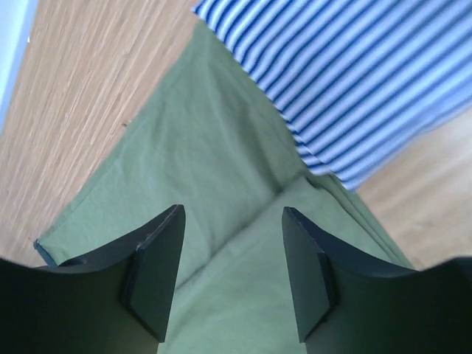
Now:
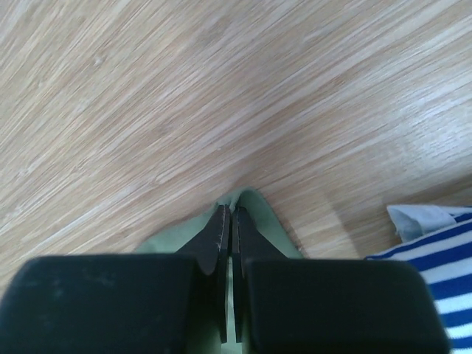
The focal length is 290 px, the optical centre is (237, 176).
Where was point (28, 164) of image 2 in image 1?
[67, 82]
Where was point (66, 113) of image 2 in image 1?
[79, 37]
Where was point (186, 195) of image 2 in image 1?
[141, 53]
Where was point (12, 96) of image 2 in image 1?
[55, 43]
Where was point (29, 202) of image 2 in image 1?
[71, 108]
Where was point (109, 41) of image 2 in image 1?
out of view
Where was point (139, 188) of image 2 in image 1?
[119, 63]
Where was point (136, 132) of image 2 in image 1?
[111, 29]
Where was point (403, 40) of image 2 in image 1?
out of view
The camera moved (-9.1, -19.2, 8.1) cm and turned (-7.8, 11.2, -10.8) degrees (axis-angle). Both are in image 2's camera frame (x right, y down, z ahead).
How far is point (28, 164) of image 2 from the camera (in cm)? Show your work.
Match in image 1: (67, 82)
Lens distortion: small
Corrected for the turn = (67, 82) rotated by (7.8, -11.2, 10.8) degrees = (-5, -27)
Disparity in y = -27 - 164 = -191 px
Pixels from centre = -27 - 176 = -203 px
Depth = (focal length × move down - pixels from centre × move ahead) / disparity = (290 × (-19.2) - (-203) × 8.1) / (-191) = (-5568 - (-1644.3)) / (-191) = -3923.7 / (-191) = 20.5 cm
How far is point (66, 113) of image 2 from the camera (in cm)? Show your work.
Match in image 1: (79, 37)
Lens distortion: small
Corrected for the turn = (79, 37) rotated by (7.8, -11.2, 10.8) degrees = (17, -81)
Disparity in y = -81 - 113 = -194 px
Pixels from centre = -81 - 176 = -257 px
Depth = (focal length × move down - pixels from centre × move ahead) / disparity = (290 × (-19.2) - (-257) × 8.1) / (-194) = (-5568 - (-2081.7)) / (-194) = -3486.3 / (-194) = 18.0 cm
